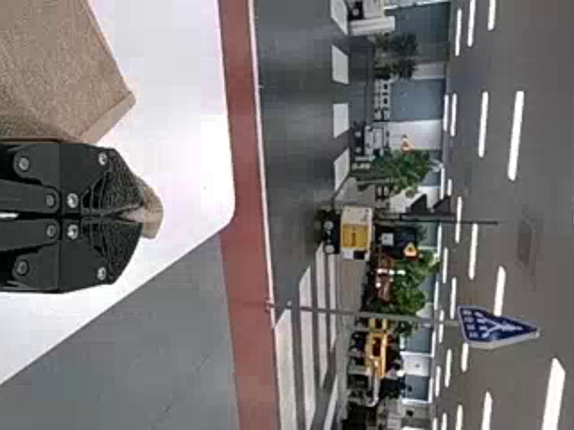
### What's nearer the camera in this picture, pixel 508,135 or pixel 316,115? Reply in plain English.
That's pixel 316,115.

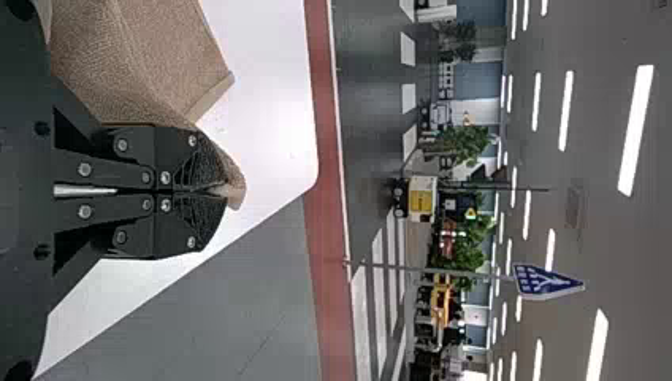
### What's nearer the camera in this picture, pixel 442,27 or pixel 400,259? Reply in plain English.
That's pixel 400,259.

